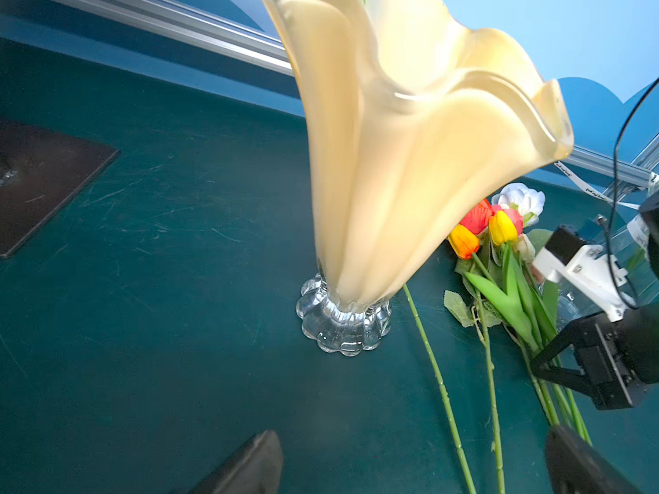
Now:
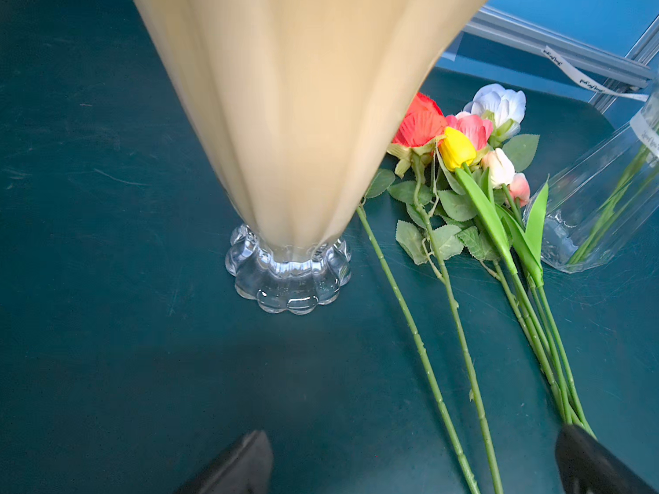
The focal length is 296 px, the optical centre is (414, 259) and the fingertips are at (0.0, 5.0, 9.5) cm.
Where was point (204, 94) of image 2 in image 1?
[342, 206]
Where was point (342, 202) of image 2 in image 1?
[402, 274]
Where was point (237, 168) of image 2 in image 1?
[342, 244]
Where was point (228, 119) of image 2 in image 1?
[353, 221]
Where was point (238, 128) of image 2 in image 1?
[358, 226]
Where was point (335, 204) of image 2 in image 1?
[397, 274]
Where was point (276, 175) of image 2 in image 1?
[366, 253]
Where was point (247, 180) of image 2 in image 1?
[348, 254]
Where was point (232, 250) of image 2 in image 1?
[302, 298]
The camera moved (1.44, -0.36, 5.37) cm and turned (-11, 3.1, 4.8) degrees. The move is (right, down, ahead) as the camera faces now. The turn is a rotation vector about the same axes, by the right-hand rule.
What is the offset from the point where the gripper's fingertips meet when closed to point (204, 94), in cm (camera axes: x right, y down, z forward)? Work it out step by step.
In image 1: (342, 206)
Lens distortion: small
Without the rotation = (342, 206) rotated by (11, -3.1, -4.8) degrees = (313, 151)
Parallax in x = 313 - 204 = 109 px
Pixels from centre = 313 - 414 = -101 px
Depth = (focal length * move right - pixels from centre * move ahead) / parallax = (296 * 1.44 - (-101) * 5.37) / 109 = (426.24 - (-542.37)) / 109 = 968.61 / 109 = 8.9 cm
Right of the camera ~ -6.3 cm
Down from the camera ~ -4.7 cm
From the fingertips = (right, down, depth) - fingertips = (-6.3, -4.7, 8.9) - (0.0, 5.0, 9.5) = (-6.3, -9.7, -0.6) cm
Would closing now pinch that exact spot? no
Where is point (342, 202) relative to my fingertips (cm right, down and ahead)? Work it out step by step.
In image 1: (402, 274)
Lens distortion: small
Without the rotation = (402, 274) rotated by (11, -3.1, -4.8) degrees = (385, 219)
Parallax in x = 385 - 342 = 43 px
Pixels from centre = 385 - 414 = -29 px
Depth = (focal length * move right - pixels from centre * move ahead) / parallax = (296 * 1.44 - (-29) * 5.37) / 43 = (426.24 - (-155.73)) / 43 = 581.97 / 43 = 13.5 cm
Right of the camera ~ -3.3 cm
Down from the camera ~ -2.4 cm
From the fingertips = (right, down, depth) - fingertips = (-3.3, -2.4, 13.5) - (0.0, 5.0, 9.5) = (-3.3, -7.4, 4.0) cm
Would closing now pinch that exact spot? no
